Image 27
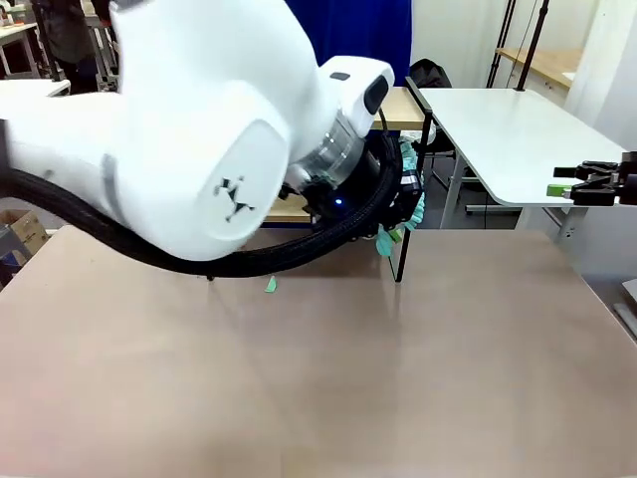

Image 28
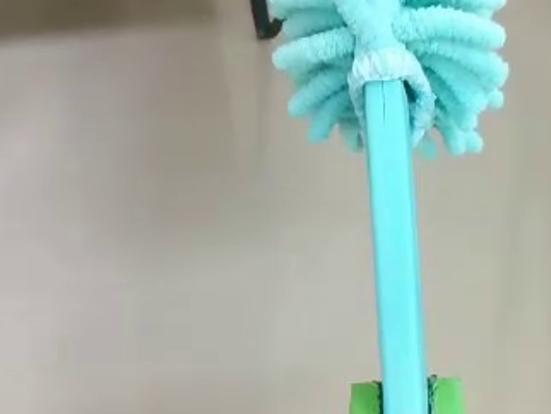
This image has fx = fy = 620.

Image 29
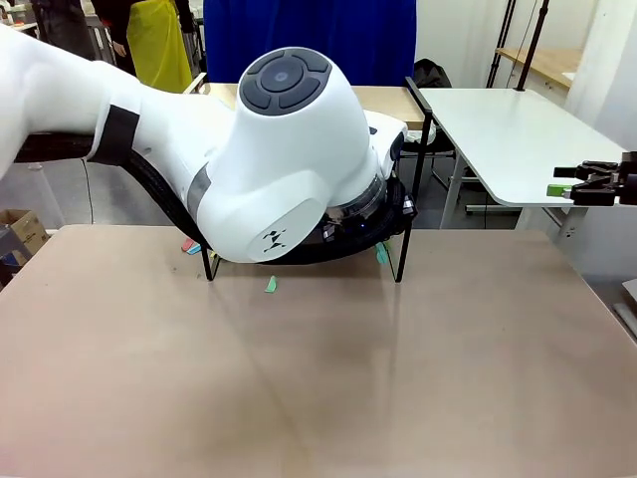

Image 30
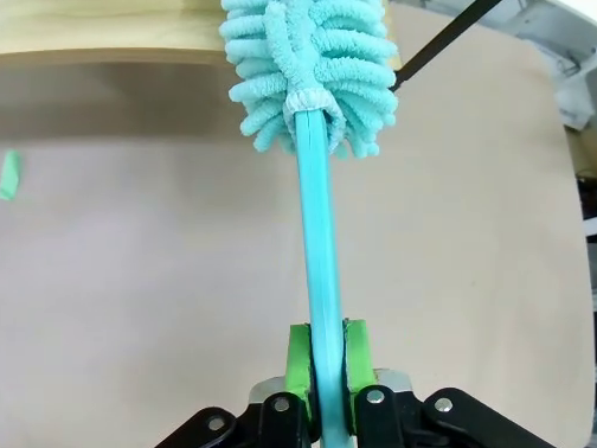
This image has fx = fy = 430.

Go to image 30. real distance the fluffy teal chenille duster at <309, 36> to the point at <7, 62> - 0.157 m
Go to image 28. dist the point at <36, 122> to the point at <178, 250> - 0.128 m
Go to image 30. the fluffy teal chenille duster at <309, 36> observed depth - 0.126 m
